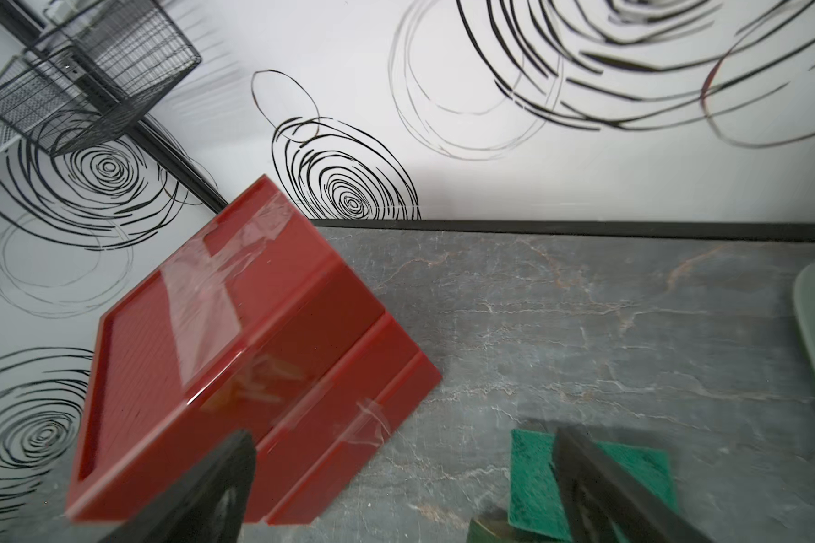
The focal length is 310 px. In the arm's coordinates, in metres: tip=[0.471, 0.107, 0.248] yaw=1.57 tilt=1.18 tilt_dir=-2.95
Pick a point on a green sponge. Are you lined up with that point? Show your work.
Green sponge: at (537, 515)
Where the gripper would land if it went straight down: (522, 498)
Error right in the image: about 0.010 m
Error up in the image: about -0.011 m
Image right, in the arm's axes = (cos(yaw), sin(yaw)) = (cos(1.57), sin(1.57)) = (0.001, 1.000)
Image up, in the arm's axes = (-sin(yaw), cos(yaw)) = (-1.000, 0.001)
Move = error right * image right + error up * image up = 0.010 * (0.001, 1.000) + (-0.011) * (-1.000, 0.001) = (0.011, 0.010) m
Goal = tip + move = (0.471, 0.107) + (0.011, 0.010) = (0.482, 0.117) m
Distance to move = sqrt(0.011^2 + 0.010^2) = 0.015 m
Lined up (within 0.02 m)? 0.015 < 0.02, so yes
